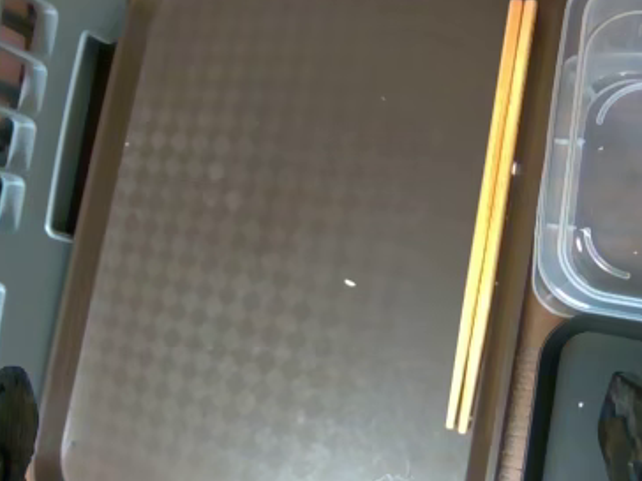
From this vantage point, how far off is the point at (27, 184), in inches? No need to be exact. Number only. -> 15
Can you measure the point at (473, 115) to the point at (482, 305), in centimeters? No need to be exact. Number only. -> 11
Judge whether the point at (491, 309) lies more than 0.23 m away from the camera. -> Yes
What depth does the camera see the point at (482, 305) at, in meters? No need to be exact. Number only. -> 0.31
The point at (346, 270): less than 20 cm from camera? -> No
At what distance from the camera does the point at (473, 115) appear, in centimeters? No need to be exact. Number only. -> 32
